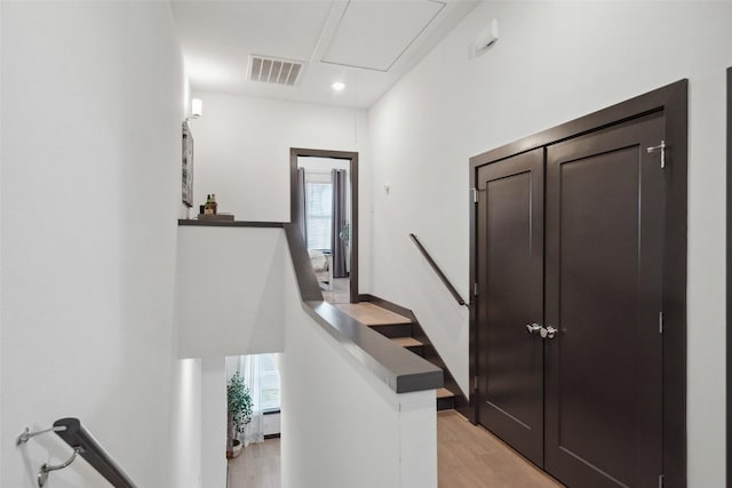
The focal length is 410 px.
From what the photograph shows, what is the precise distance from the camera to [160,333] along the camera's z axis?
2514mm

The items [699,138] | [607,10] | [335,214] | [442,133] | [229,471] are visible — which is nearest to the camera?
[699,138]

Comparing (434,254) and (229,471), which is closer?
(434,254)

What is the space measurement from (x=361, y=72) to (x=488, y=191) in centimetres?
217

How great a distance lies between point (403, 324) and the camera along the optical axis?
4027 mm

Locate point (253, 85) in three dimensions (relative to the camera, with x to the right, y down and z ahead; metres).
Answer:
(-1.29, -1.82, 4.63)

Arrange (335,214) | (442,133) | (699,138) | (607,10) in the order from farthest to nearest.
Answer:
(335,214)
(442,133)
(607,10)
(699,138)

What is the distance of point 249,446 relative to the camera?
7078 millimetres

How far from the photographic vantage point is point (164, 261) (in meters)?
2.63

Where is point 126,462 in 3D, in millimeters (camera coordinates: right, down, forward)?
(-1057, 964, 1788)

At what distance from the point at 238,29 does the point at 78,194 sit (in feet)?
8.97

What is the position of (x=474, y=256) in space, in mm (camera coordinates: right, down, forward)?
(819, 95, 3072)

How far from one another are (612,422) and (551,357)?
0.45 m

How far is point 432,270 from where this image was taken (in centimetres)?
370

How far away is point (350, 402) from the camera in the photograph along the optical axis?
1582mm

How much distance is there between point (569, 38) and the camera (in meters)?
2.24

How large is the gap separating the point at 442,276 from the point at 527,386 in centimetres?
118

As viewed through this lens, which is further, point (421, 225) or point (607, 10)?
point (421, 225)

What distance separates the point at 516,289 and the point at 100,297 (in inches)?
90.0

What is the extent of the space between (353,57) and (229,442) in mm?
6137

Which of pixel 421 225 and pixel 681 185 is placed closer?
pixel 681 185

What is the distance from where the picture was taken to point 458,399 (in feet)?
10.6

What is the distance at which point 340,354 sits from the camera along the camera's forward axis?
1.72m
